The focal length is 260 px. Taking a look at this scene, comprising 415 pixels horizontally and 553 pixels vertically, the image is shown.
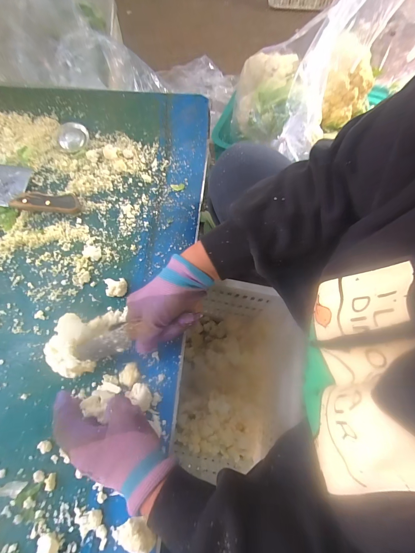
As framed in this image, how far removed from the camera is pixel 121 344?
13.09 inches

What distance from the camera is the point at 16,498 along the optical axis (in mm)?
307

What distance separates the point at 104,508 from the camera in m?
0.31

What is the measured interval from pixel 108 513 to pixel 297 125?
618mm

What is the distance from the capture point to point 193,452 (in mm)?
564

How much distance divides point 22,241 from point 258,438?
1.991 feet

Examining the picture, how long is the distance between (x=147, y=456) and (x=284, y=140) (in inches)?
20.71

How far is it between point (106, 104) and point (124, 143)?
0.07 m

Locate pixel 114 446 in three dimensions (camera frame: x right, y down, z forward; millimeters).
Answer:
(-90, 164, 254)

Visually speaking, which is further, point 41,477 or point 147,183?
point 147,183

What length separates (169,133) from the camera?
18.46 inches

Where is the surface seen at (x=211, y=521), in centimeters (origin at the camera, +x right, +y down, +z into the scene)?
(0.3, 20.2, 21.7)

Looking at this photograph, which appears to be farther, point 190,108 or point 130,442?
point 190,108

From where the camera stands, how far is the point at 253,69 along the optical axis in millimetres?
585

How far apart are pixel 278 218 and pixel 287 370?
32.0 centimetres

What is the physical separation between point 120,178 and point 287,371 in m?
0.46

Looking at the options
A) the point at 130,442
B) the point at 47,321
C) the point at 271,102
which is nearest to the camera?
the point at 130,442

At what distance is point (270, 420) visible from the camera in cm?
53.5

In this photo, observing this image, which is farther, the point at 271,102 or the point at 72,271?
the point at 271,102

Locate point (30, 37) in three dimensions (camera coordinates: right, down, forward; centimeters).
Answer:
(-46.5, -63.0, 69.4)

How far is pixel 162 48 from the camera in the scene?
1419 millimetres

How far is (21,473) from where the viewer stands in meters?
0.32

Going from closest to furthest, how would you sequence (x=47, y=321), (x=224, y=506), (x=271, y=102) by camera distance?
1. (x=224, y=506)
2. (x=47, y=321)
3. (x=271, y=102)
